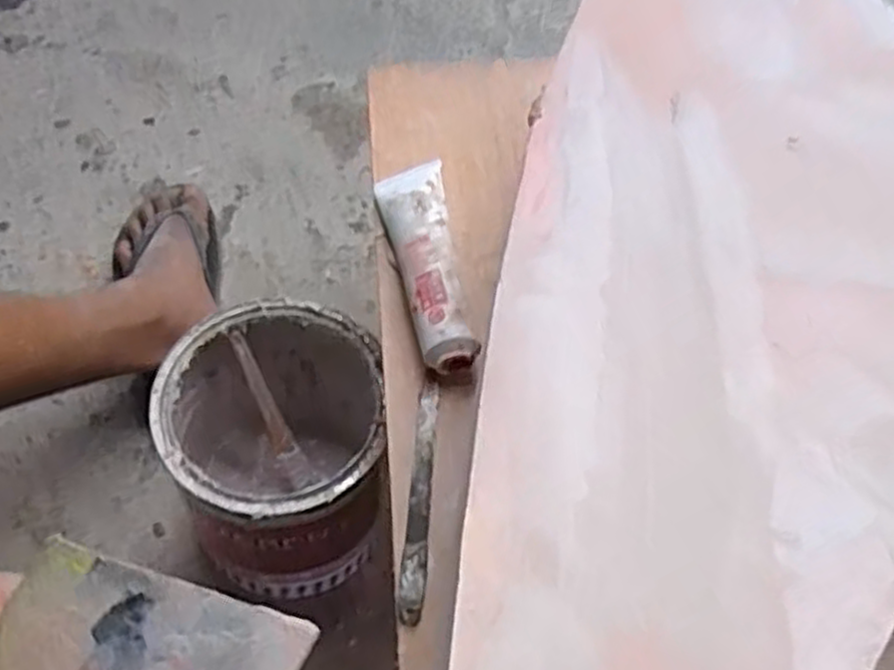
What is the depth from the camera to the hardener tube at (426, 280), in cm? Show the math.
Edges: (407, 169), (450, 374)
Physical span parallel to the image plane ≈ 13.5 cm
Span in pixels = sqrt((450 - 407)^2 + (374 - 169)^2) = 209 px
Focal length ≈ 800 px
Depth = focal length * physical span / span in pixels = 800 * 13.5 / 209 = 51.7 cm
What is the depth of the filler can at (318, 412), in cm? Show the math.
Edges: (269, 300), (269, 600)
Physical span parallel to the image plane ≈ 23.7 cm
Span in pixels = 600 - 300 = 300 px
Depth = focal length * physical span / span in pixels = 800 * 23.7 / 300 = 63.2 cm
